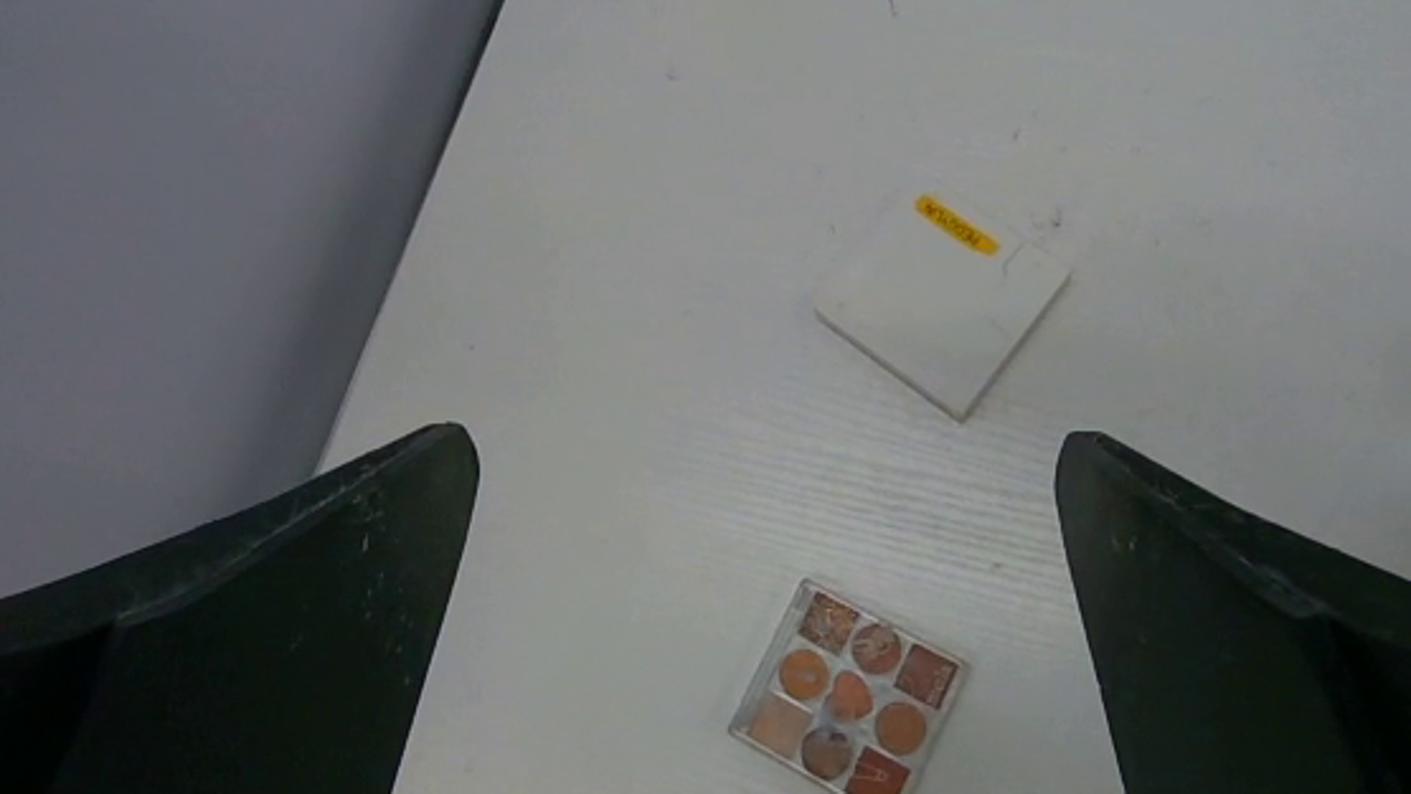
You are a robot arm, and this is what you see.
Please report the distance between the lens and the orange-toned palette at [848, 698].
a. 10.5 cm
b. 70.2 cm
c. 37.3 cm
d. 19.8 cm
c
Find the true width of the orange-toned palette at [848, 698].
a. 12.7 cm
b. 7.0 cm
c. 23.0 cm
b
